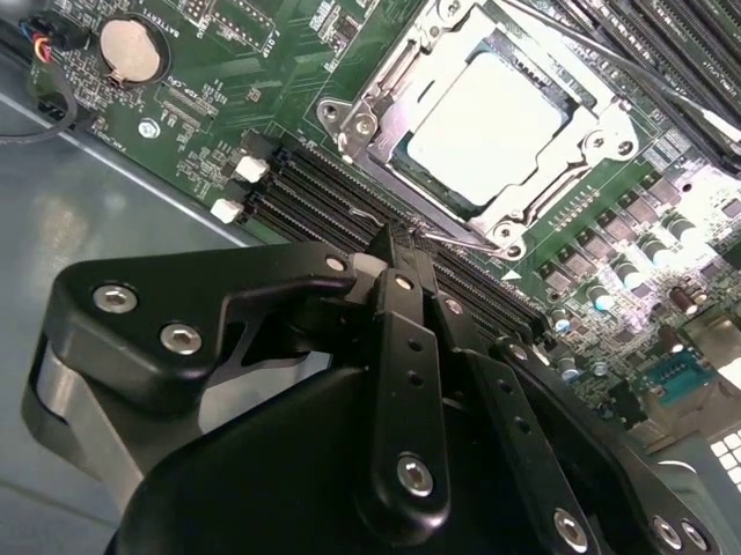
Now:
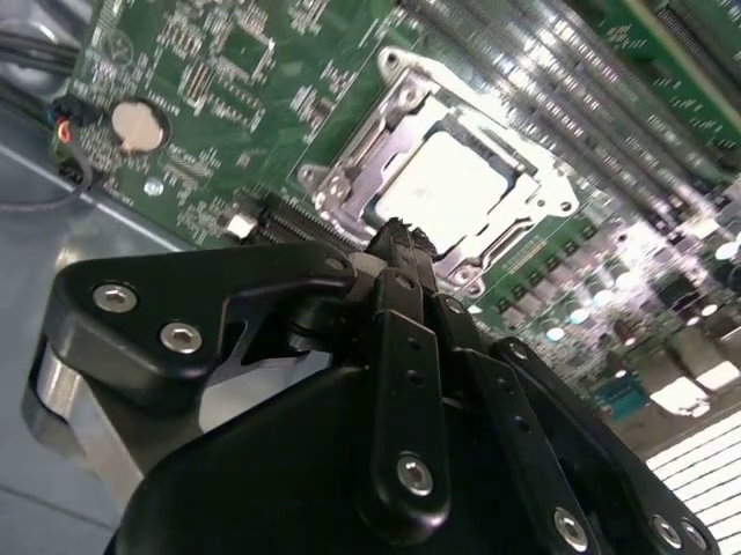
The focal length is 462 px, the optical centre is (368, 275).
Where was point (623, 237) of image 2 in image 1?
[688, 186]
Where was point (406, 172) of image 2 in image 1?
[444, 104]
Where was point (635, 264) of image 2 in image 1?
[700, 218]
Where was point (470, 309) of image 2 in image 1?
[507, 276]
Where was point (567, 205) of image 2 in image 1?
[628, 146]
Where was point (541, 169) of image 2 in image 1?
[600, 101]
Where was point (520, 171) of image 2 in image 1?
[576, 103]
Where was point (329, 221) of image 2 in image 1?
[352, 167]
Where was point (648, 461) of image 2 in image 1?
[708, 449]
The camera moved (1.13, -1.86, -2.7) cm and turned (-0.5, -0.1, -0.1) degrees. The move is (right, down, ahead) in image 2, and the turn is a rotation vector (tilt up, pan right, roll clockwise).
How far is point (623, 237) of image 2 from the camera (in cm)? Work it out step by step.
In image 1: (688, 186)
Lens distortion: small
Corrected for the turn = (688, 186) rotated by (0.5, 0.1, 0.1) degrees = (690, 182)
Parallax in x = 690 - 623 = 67 px
Pixels from centre = 690 - 368 = 322 px
Depth = (focal length · move right - pixels from centre · move ahead) / parallax = (462 · 1.13 - 322 · (-2.7)) / 67 = (522.06 - (-869.4)) / 67 = 1391.46 / 67 = 20.8 cm
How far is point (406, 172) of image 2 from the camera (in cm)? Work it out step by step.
In image 1: (444, 104)
Lens distortion: small
Corrected for the turn = (444, 104) rotated by (0.5, 0.1, 0.1) degrees = (445, 99)
Parallax in y = 99 - 172 = -73 px
Pixels from centre = 99 - 275 = -176 px
Depth = (focal length · move down - pixels from centre · move ahead) / parallax = (462 · (-1.86) - (-176) · (-2.7)) / (-73) = (-859.32 - 475.2) / (-73) = -1334.52 / (-73) = 18.3 cm
